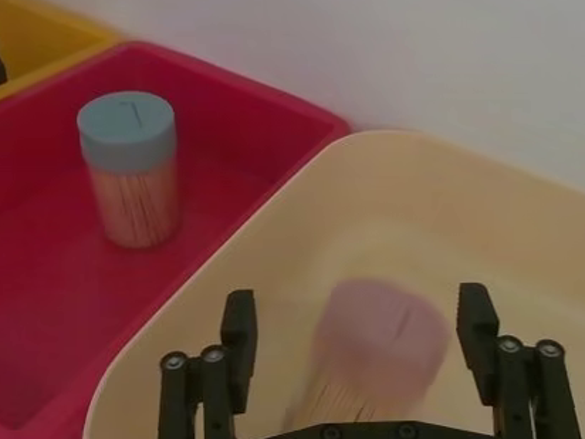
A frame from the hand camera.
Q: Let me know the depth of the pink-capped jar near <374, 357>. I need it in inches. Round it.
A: 12 inches
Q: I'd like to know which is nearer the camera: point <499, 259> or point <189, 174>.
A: Point <499, 259>
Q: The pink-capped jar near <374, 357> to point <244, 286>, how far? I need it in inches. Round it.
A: 3 inches
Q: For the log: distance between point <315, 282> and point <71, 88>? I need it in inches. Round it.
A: 8 inches
